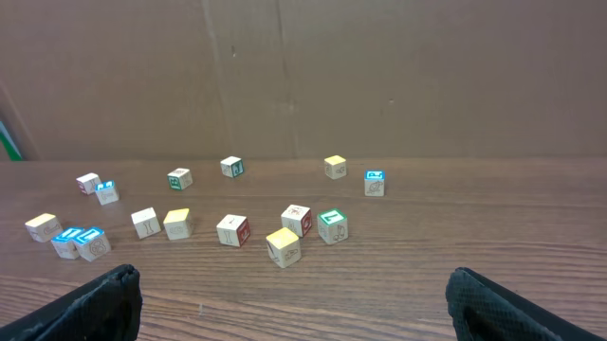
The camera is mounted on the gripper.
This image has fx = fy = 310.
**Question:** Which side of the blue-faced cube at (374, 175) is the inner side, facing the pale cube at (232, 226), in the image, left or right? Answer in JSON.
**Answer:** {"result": "left"}

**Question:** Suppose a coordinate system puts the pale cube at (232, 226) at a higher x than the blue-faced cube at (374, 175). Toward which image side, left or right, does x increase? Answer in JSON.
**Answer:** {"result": "left"}

